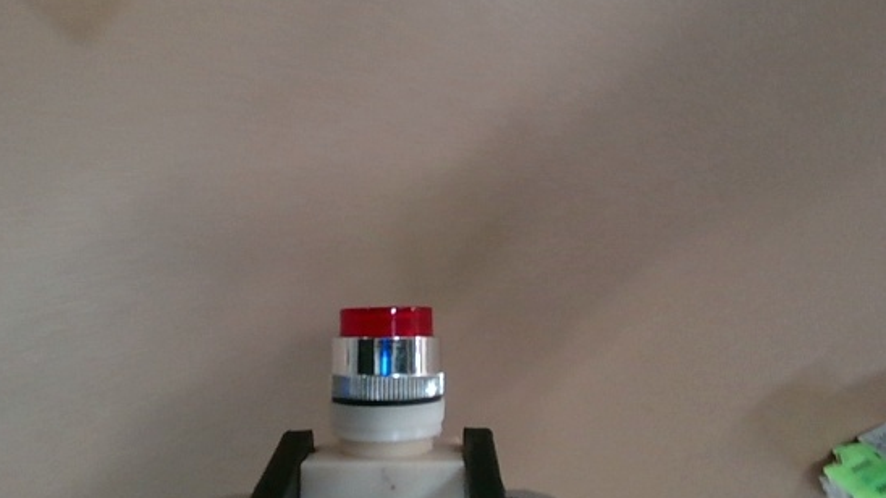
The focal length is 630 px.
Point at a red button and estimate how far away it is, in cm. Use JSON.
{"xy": [401, 319], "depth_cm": 15.8}
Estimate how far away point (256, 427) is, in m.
0.230
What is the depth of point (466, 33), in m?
0.202
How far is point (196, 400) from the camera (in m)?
0.226
